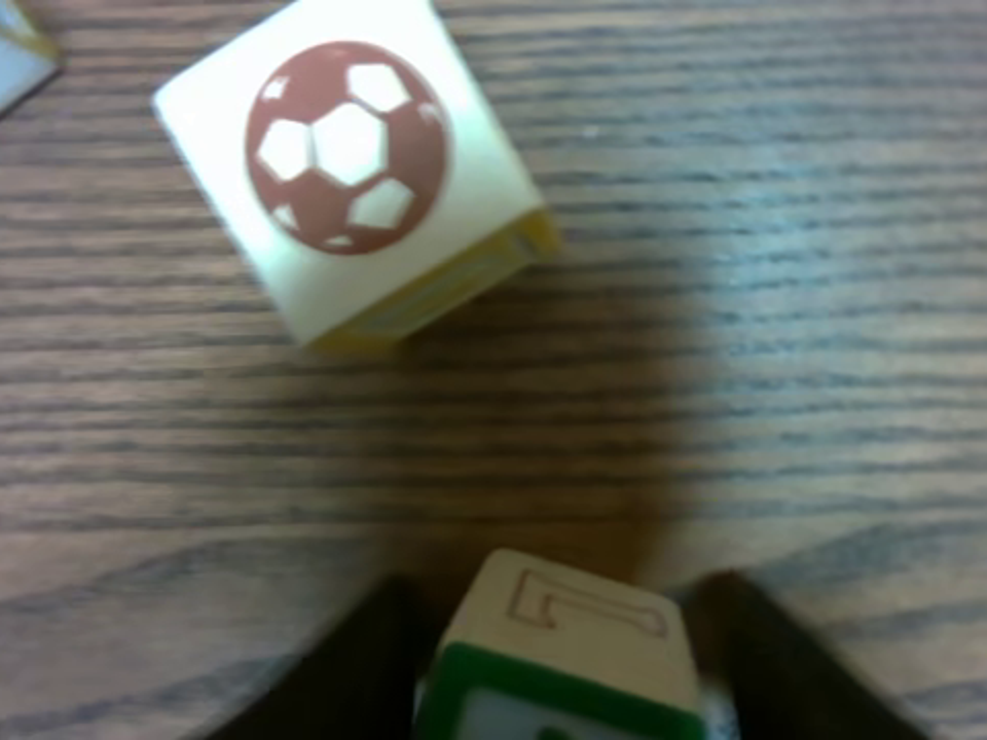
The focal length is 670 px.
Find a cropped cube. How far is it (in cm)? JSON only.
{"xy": [358, 171], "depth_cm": 6.7}
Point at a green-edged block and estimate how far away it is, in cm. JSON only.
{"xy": [500, 697], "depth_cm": 6.7}
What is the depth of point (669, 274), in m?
0.097
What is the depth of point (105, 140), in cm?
9.7
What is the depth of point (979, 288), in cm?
9.6
